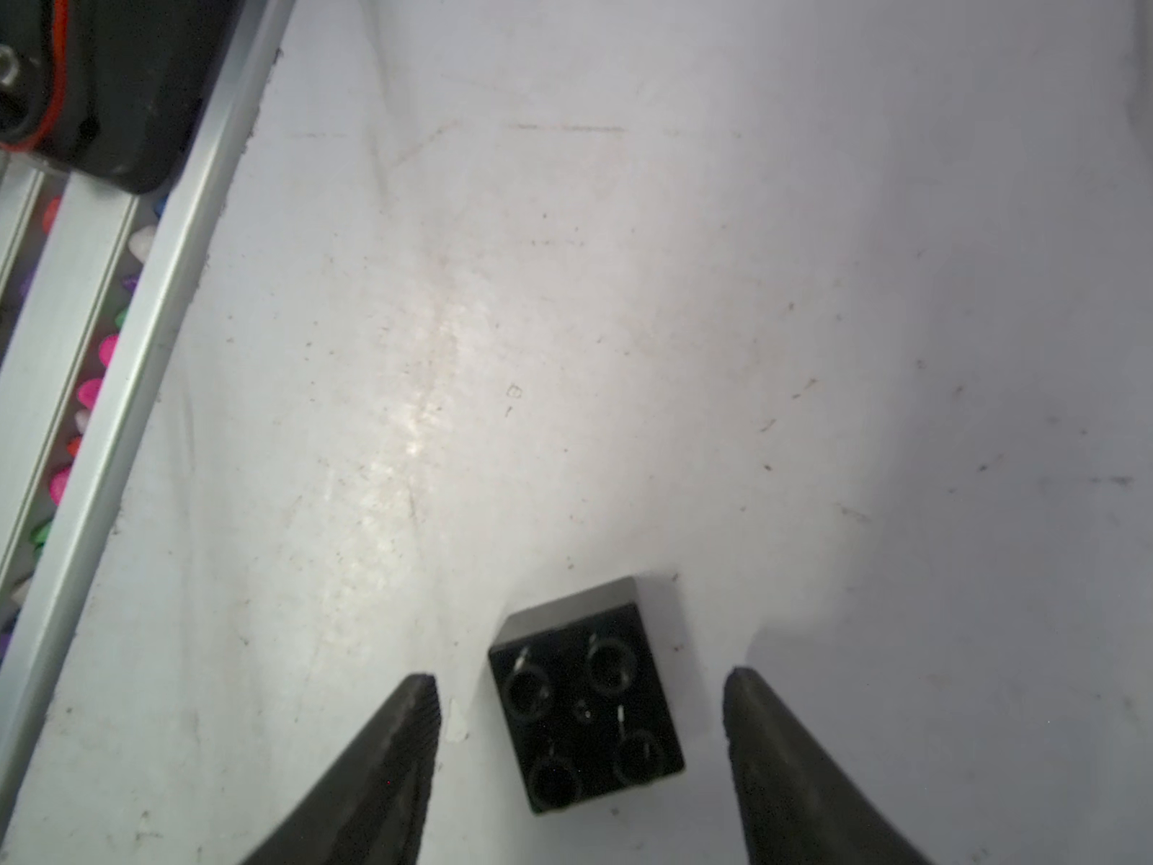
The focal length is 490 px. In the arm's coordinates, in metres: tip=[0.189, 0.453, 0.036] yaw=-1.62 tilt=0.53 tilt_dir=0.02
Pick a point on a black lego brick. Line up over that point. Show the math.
Black lego brick: pixel (584, 696)
Going straight down, the gripper lands at: (578, 699)
Gap right in the image ≈ 0.001 m
Gap up in the image ≈ 0.001 m
Image right, in the arm's axes = (cos(yaw), sin(yaw)) = (cos(-1.62), sin(-1.62)) = (-0.049, -0.999)
Image up, in the arm's axes = (-sin(yaw), cos(yaw)) = (0.999, -0.049)
Move = gap right × image right + gap up × image up = 0.001 × (-0.049, -0.999) + 0.001 × (0.999, -0.049) = (0.001, -0.001) m
New position = tip + move = (0.189, 0.453) + (0.001, -0.001) = (0.190, 0.452) m
Distance to move = √(0.001² + (-0.001)²) = 0.001 m
Already lined up (within 0.02 m)? 0.001 < 0.02, so yes
